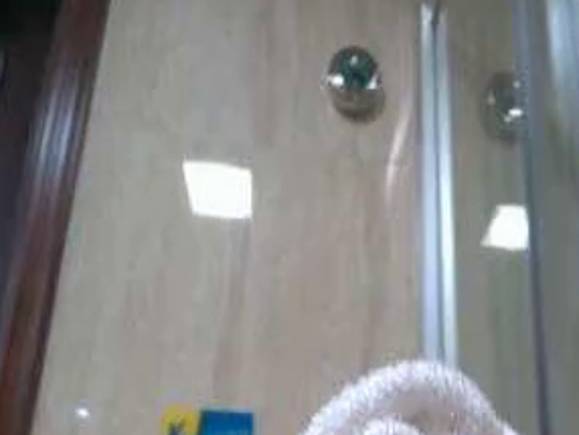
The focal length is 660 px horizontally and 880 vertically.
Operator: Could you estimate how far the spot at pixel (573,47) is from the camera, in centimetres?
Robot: About 55.6 cm from the camera.
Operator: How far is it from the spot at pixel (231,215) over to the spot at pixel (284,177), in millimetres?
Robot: Approximately 96 mm.
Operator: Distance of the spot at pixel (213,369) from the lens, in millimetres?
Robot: The depth is 946 mm.
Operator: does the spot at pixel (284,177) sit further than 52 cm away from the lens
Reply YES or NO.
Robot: YES
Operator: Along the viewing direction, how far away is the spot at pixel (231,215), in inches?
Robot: The depth is 41.3 in.
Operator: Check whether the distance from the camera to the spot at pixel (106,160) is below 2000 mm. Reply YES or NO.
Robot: YES
